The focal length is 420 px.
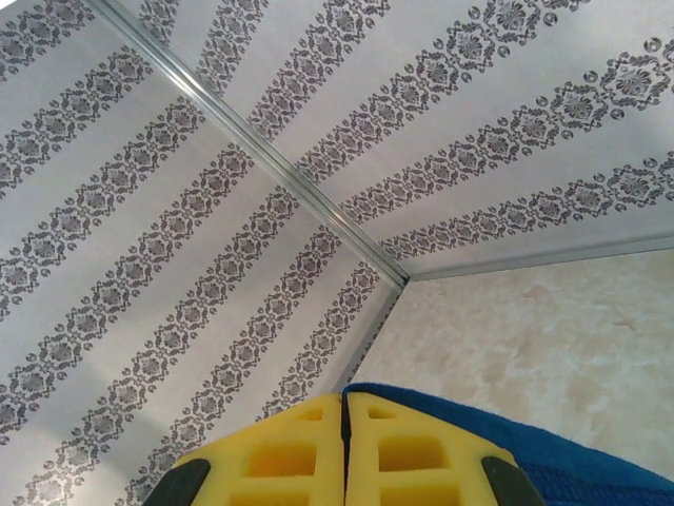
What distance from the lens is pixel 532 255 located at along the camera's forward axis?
2.340 ft

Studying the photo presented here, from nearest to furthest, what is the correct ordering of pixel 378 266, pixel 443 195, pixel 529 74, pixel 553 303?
pixel 529 74, pixel 553 303, pixel 443 195, pixel 378 266

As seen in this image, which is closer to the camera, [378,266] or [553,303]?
[553,303]

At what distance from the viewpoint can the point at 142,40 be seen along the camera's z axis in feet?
2.660

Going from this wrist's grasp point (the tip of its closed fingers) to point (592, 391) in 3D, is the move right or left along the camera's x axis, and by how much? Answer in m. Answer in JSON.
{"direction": "right", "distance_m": 0.285}

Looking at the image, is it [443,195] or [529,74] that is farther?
[443,195]

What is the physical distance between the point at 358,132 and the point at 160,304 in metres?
0.489

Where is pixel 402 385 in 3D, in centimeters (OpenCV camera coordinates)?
(11.5, 22.5, 72.9)

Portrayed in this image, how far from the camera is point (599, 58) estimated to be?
43.1 centimetres

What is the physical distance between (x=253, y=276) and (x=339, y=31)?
502 millimetres

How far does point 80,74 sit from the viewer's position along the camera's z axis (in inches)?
30.18

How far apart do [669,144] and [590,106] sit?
0.094 m

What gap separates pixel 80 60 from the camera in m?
0.769

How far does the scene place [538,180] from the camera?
0.597m

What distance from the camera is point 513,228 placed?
699 millimetres

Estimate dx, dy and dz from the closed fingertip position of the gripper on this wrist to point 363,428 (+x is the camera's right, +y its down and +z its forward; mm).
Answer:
(4, -5, -20)

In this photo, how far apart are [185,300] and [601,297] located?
0.699m

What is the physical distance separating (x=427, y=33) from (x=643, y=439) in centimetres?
50.4

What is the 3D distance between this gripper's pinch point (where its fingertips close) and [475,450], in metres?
0.035

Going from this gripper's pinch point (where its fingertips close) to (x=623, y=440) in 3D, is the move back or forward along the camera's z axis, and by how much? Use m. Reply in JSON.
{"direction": "forward", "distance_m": 0.310}

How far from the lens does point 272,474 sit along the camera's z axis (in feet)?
0.234

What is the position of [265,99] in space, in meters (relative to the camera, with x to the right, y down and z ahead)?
(-0.136, -0.301, 0.788)

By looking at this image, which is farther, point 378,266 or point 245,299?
point 378,266

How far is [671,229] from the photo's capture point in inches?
20.88

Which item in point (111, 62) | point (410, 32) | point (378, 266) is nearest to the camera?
point (410, 32)

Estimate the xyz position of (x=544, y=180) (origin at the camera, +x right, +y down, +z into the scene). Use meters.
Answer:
(0.298, -0.110, 0.591)

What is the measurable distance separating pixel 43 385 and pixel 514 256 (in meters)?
0.843
